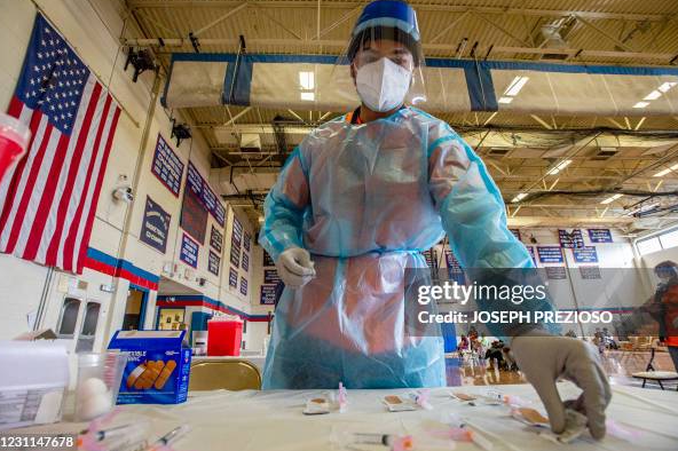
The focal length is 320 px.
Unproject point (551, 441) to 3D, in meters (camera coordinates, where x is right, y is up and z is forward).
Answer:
(0.28, -0.29, 0.43)

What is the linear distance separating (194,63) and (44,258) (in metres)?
2.43

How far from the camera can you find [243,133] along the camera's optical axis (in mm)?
6116

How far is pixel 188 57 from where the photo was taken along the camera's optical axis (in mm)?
3658

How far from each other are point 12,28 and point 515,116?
24.1 feet

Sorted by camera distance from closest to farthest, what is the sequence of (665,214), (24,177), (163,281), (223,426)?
(223,426), (24,177), (163,281), (665,214)

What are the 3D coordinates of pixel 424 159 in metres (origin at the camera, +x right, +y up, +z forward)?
(0.23, 0.18, 0.89)

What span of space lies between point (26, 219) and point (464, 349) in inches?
385

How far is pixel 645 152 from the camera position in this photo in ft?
24.8

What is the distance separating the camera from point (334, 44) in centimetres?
391

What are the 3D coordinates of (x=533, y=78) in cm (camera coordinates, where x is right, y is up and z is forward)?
(227, 172, 376)

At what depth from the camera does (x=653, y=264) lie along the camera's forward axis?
11.8 meters

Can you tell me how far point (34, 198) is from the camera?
2.74 m

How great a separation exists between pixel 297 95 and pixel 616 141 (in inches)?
237

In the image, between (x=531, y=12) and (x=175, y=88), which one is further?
(x=531, y=12)

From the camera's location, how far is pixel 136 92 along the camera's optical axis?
14.4ft

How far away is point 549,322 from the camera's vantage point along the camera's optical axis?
525mm

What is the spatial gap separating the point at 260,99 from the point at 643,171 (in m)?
9.36

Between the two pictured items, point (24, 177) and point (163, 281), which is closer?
point (24, 177)

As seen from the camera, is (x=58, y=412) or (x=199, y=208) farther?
(x=199, y=208)

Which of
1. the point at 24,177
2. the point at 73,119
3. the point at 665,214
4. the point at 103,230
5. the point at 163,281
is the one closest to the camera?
the point at 24,177

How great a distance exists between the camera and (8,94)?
101 inches

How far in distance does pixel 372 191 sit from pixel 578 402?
62cm
